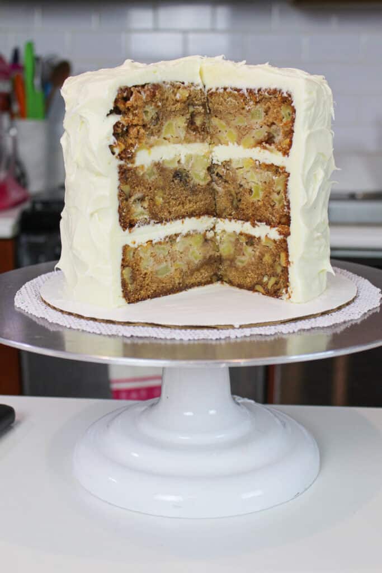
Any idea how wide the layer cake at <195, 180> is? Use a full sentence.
Measured across, the layer cake at <195, 180> comes to 224 mm.
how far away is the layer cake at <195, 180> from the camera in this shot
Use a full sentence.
The depth at the layer cake at <195, 180> is 1028 mm.
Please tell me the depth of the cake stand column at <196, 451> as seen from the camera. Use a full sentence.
In this image, the depth of the cake stand column at <196, 451> is roughly 834 mm.
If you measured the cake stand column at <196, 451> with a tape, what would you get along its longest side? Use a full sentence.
From one end to the other, the cake stand column at <196, 451> is roughly 177 mm.
